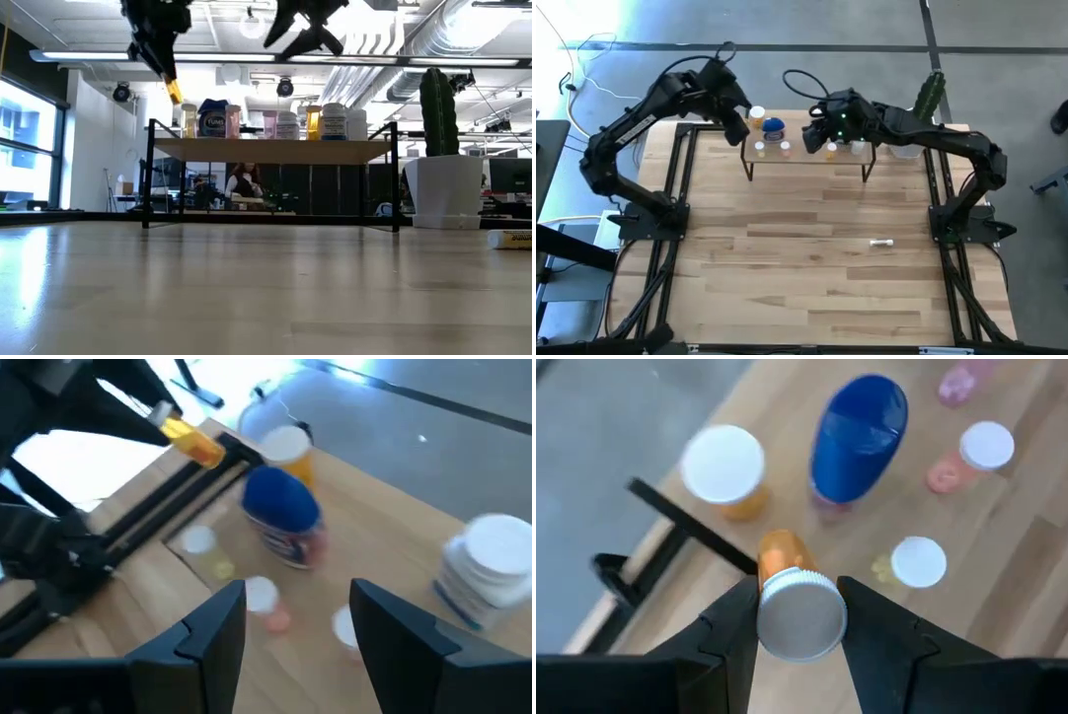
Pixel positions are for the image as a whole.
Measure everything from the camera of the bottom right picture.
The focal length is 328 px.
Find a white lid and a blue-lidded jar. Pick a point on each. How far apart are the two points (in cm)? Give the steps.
White lid: pixel (723, 468), depth ≈ 18.1 cm
Blue-lidded jar: pixel (858, 437), depth ≈ 15.1 cm
Gap across the image ≈ 6.7 cm
Depth gap = 18.1 − 15.1 = 3.0 cm
Straight-line distance = √(gap across the image² + depth gap²) = √(6.7² + 3.0²) = 7.3 cm
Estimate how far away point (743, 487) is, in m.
0.179
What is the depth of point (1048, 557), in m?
0.362
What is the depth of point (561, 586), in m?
1.257
